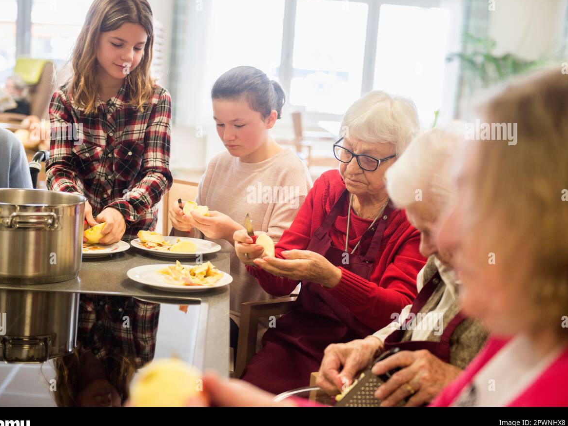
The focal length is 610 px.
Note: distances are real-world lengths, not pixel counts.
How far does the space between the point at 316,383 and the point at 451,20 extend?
7531 mm

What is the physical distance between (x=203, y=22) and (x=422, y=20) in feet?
9.49

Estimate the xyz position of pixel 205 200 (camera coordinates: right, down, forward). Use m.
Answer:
(-0.31, -0.05, 2.44)

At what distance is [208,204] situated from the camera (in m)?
2.43

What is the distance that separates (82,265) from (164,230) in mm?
1251

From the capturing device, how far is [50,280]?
1.38 m

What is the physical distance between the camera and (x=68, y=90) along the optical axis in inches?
79.9

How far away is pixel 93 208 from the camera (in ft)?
7.06

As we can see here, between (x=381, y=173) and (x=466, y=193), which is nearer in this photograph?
(x=466, y=193)

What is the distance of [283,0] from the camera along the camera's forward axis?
7906 millimetres

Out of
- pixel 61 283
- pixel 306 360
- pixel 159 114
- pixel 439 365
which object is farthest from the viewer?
pixel 159 114

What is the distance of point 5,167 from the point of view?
2.18 metres

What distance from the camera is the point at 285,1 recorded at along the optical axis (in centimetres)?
791

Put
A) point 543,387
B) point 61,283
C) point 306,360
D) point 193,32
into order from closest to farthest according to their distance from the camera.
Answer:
1. point 543,387
2. point 61,283
3. point 306,360
4. point 193,32

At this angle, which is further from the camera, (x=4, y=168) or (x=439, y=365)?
(x=4, y=168)

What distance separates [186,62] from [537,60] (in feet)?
14.3

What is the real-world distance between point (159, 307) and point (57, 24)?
730cm

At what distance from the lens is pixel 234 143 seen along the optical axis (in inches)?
89.5

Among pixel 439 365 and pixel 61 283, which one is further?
pixel 61 283

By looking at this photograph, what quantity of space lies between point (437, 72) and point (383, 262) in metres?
6.79

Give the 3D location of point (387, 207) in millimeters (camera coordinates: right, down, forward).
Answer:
(314, -15, 1858)

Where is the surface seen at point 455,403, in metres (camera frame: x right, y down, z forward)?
(0.22, 0.25, 0.79)

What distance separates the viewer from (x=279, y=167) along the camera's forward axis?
229 cm
